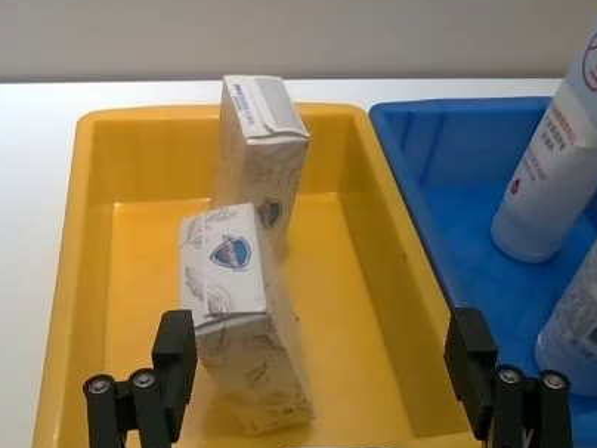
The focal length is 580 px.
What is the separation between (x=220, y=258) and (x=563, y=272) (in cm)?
26.6

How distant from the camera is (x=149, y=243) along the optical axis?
1.244 ft

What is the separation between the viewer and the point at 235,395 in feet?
0.83

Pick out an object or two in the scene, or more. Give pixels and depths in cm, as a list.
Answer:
- white pack (244,330): 22.1 cm
- beige carton (260,153): 29.1 cm

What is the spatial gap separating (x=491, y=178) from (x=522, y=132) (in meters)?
0.04

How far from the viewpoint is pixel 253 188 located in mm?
306

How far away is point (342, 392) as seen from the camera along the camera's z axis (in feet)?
1.02

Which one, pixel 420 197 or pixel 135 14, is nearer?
pixel 420 197

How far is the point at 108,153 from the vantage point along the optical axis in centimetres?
37.4

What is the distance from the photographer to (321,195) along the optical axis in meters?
0.42

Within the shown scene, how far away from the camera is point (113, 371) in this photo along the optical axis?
1.016 feet

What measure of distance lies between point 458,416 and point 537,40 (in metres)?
0.41

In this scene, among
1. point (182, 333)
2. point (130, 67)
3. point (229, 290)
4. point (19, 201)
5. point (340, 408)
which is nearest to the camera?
point (182, 333)

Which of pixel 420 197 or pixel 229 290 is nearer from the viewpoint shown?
pixel 229 290

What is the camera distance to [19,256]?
35.6cm

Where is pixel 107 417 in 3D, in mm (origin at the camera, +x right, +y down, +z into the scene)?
(-48, 49, 143)

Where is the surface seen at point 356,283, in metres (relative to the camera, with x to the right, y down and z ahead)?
(0.037, 0.038, 0.370)

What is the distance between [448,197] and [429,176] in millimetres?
21
